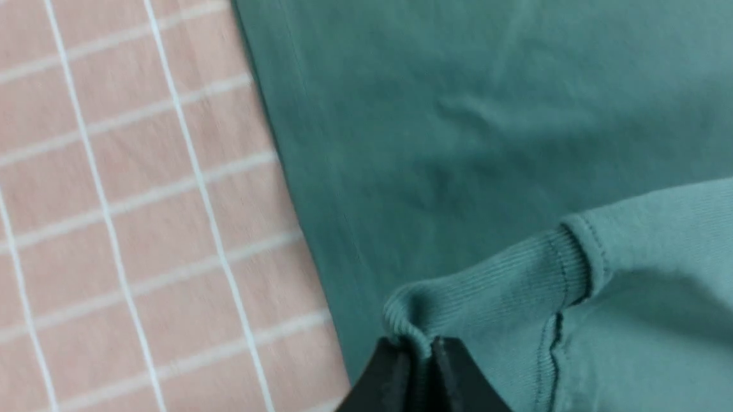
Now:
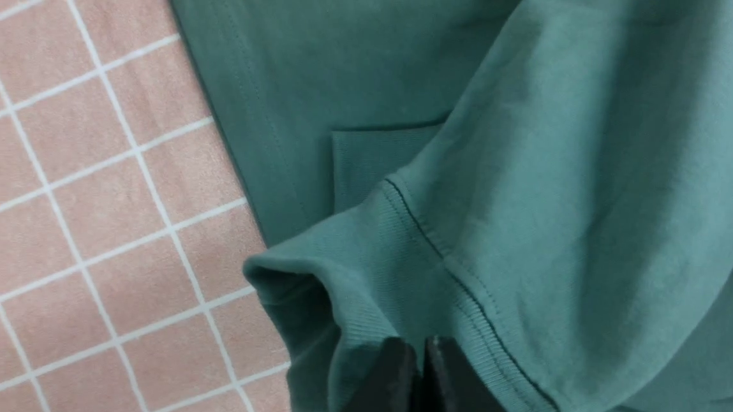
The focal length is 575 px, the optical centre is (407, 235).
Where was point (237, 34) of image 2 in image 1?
out of view
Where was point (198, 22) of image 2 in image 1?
out of view
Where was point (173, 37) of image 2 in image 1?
out of view
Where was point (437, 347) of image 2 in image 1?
on the gripper
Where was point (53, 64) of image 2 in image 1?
out of view
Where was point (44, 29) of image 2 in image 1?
out of view
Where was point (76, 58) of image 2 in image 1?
out of view
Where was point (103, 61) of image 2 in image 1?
out of view
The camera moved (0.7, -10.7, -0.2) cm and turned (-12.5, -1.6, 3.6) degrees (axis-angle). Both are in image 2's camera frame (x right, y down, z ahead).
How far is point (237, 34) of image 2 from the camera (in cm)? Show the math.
In image 1: out of view, so can't triangulate
Estimated depth ≈ 25.4 cm
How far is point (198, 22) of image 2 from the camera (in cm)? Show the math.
In image 1: out of view, so can't triangulate
Estimated depth ≈ 25.4 cm
